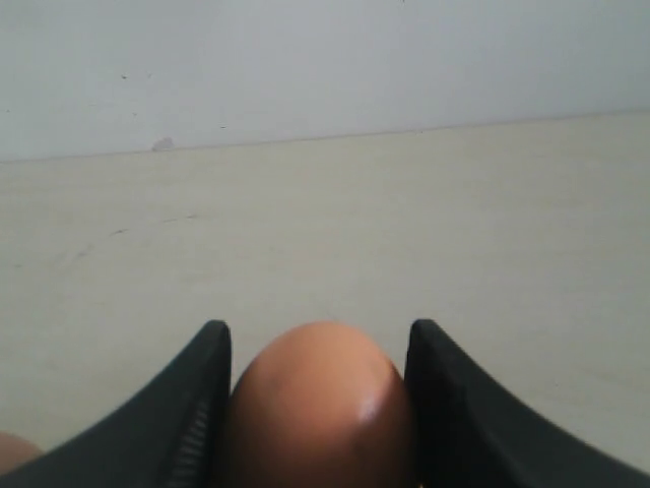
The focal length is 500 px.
<question>How much distance lies between the surface at 151,444 and the surface at 474,207, point to point?
[A] 14.7 cm
[B] 26.9 cm</question>
<answer>B</answer>
<question>How much distance lies between the surface at 211,415 and the surface at 386,182, point to point?
[A] 26.7 cm
[B] 55.5 cm</question>
<answer>A</answer>
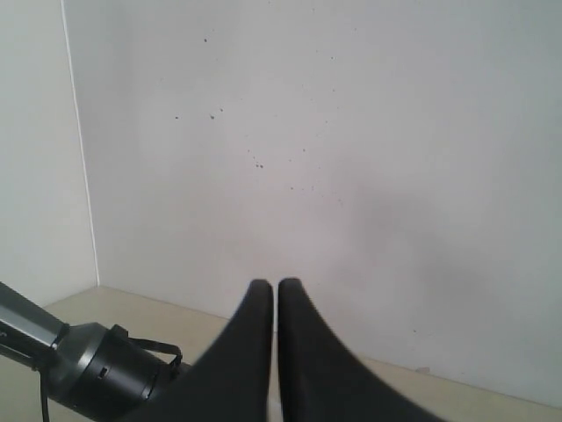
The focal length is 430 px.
<question>How much distance lies between the surface at 182,16 and the surface at 37,179, point to point?
[A] 48.7 cm
[B] 28.0 cm</question>
<answer>A</answer>
<question>How much distance lies between the surface at 186,316 and the surface at 558,157, point to point?
[A] 75.2 cm
[B] 45.5 cm
[C] 205.4 cm
[D] 124.3 cm</question>
<answer>A</answer>
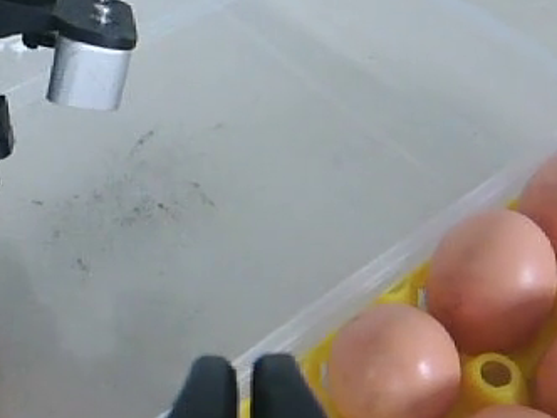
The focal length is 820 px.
<question>How much distance lies between the surface at 146,210 and the surface at 185,99, point to point?
[A] 14.1 cm
[B] 8.2 cm
[C] 2.8 cm
[D] 4.8 cm</question>
<answer>B</answer>
<question>How much distance lies between the surface at 448,284 and the surface at 197,93, point to point?
[A] 36.9 cm
[B] 62.8 cm
[C] 21.6 cm</question>
<answer>C</answer>
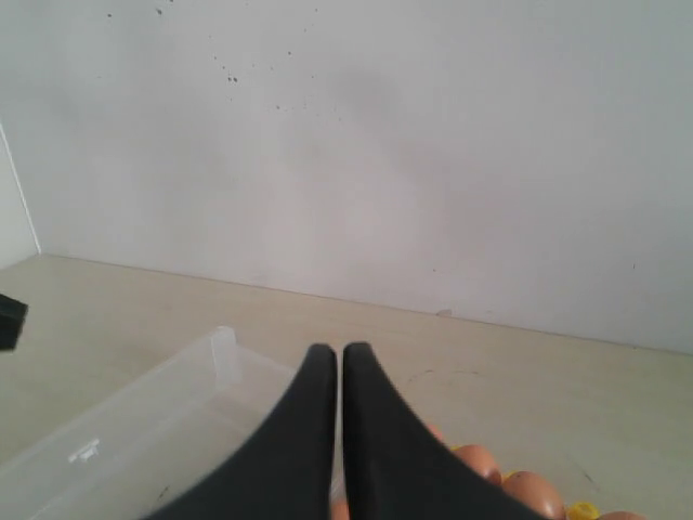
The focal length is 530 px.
<question>How much distance lies between the surface at 76,34 and the surface at 219,351, point to point?
[A] 29.8 cm
[B] 56.5 cm
[C] 15.7 cm</question>
<answer>B</answer>
<question>How much distance lies between the surface at 96,265 and the surface at 436,171, point to point?
[A] 19.4 cm
[B] 70.2 cm
[C] 10.2 cm
[D] 36.9 cm</question>
<answer>B</answer>
